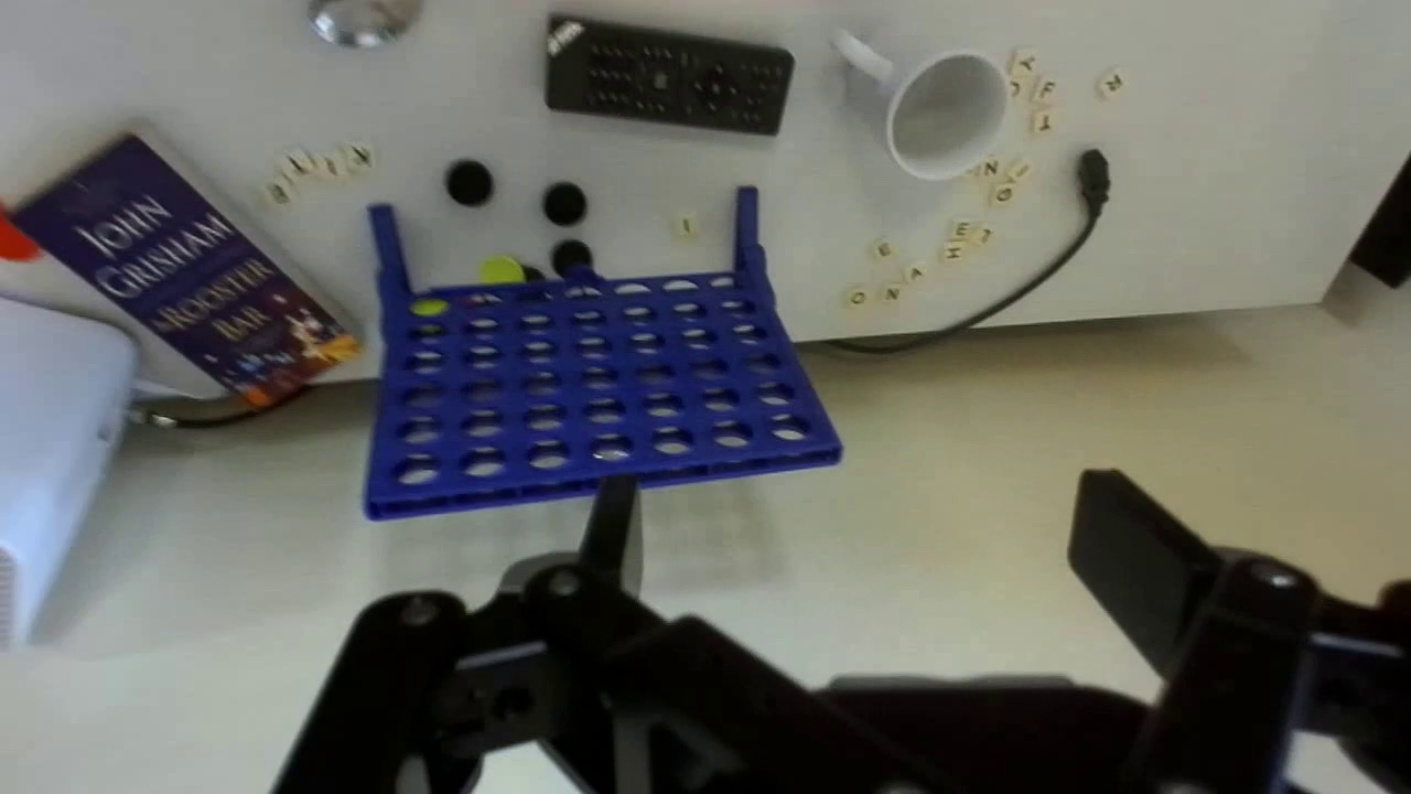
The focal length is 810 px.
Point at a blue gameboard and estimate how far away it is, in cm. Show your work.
Location: (573, 397)
Endpoints: (383, 363), (777, 315)
Size in the image = sqrt((777 - 383)**2 + (363 - 315)**2) = 397 px
Real size ~ 24.3 cm
Depth = focal length * real size / size in the image = 810 * 24.3 / 397 = 49.6 cm
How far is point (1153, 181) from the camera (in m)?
0.69
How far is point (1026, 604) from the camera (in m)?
0.58
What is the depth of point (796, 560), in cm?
59.7
